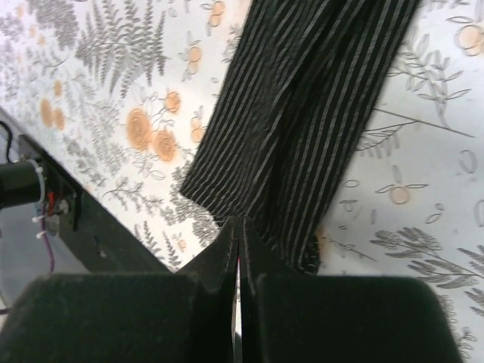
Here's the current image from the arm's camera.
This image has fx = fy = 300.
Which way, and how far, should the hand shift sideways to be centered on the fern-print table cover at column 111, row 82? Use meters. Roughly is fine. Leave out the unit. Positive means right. -0.13
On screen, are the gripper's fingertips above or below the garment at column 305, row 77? below
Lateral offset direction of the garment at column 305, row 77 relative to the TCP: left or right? right
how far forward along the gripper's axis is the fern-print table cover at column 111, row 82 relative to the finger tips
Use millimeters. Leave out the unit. 189
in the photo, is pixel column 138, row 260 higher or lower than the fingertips lower
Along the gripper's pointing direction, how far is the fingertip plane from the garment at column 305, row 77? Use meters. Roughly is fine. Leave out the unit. 0.07
